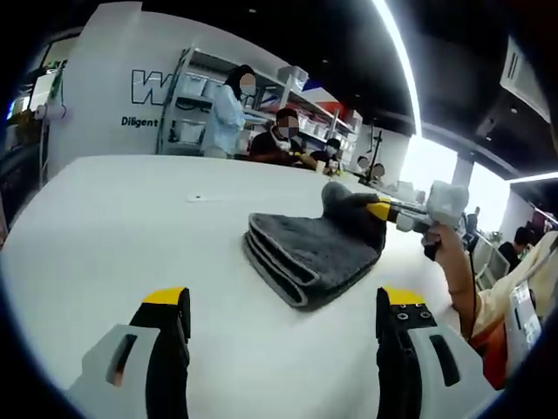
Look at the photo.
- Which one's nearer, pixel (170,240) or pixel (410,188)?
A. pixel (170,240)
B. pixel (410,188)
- A
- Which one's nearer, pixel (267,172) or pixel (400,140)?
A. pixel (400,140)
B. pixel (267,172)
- B
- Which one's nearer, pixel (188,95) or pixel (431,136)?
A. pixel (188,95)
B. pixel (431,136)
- A
